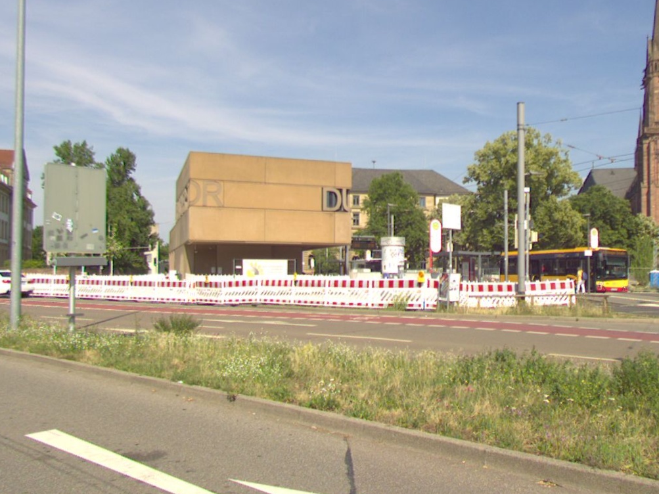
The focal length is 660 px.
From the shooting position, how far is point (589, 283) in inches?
1431

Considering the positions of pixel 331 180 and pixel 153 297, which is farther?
pixel 331 180

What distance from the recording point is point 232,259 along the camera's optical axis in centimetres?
3999

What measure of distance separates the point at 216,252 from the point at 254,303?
13250 millimetres

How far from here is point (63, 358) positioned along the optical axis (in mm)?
10051

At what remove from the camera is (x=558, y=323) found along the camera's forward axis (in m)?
17.4

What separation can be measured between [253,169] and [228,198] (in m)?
2.09

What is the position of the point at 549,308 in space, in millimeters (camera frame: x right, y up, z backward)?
(7278, -1981, -21039)

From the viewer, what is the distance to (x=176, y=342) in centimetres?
1171

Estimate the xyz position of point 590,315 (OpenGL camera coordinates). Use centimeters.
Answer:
(816, -208, -1972)

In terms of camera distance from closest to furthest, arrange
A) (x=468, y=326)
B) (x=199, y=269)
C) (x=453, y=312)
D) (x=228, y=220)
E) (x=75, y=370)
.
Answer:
(x=75, y=370), (x=468, y=326), (x=453, y=312), (x=228, y=220), (x=199, y=269)

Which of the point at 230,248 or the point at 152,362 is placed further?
the point at 230,248

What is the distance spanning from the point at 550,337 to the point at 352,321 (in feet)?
21.3

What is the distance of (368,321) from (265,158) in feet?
65.4

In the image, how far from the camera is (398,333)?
15.3m

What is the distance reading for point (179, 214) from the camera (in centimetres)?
4388

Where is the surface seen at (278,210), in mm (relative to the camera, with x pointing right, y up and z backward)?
(-2793, 1972, -37251)

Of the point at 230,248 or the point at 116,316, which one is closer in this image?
the point at 116,316

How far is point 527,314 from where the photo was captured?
2051cm

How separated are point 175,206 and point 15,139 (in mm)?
33561

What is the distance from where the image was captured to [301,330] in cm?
1644

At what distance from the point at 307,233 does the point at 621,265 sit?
19.7 metres

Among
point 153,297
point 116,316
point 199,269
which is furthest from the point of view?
point 199,269
